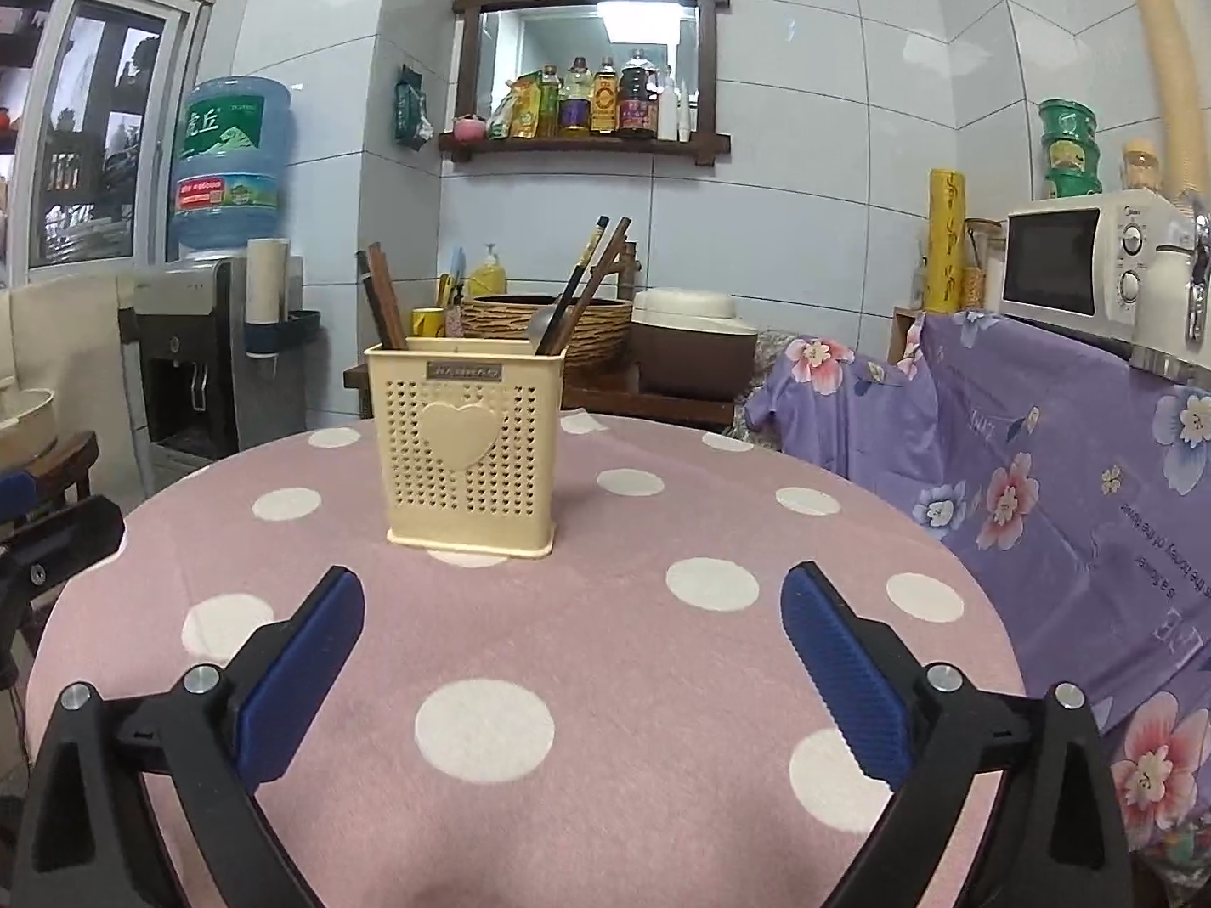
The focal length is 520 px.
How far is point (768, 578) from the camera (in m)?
0.37
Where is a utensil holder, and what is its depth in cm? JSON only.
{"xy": [469, 449], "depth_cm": 36.6}
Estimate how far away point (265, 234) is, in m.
0.97
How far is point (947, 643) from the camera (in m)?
0.27
